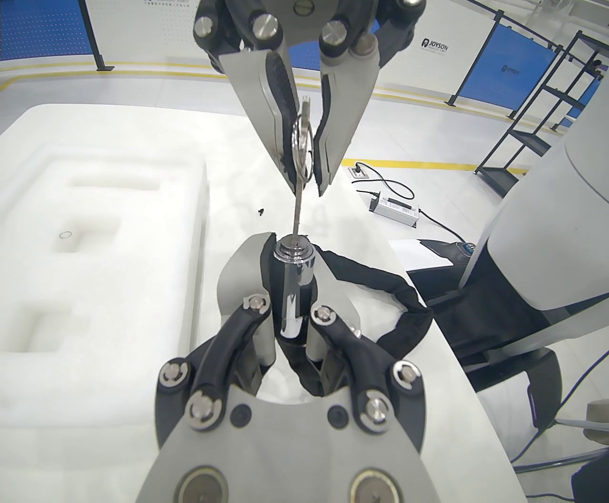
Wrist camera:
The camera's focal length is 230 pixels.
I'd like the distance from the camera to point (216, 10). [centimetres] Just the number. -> 7.4
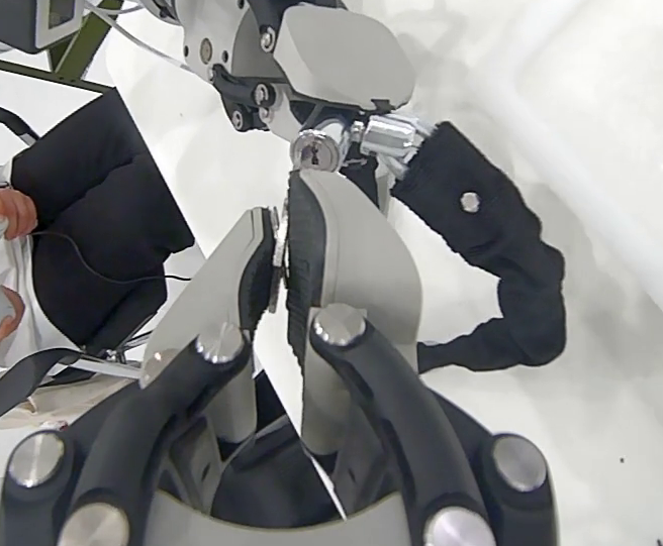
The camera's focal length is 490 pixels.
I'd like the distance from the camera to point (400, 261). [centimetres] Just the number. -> 10.0
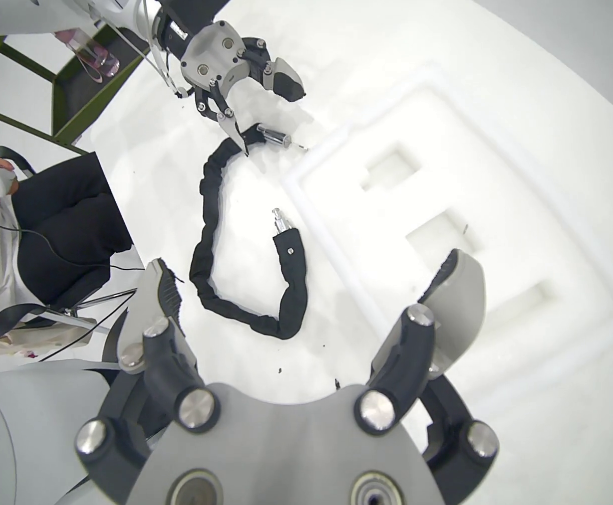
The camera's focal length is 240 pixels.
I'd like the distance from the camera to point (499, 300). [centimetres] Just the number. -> 21.0
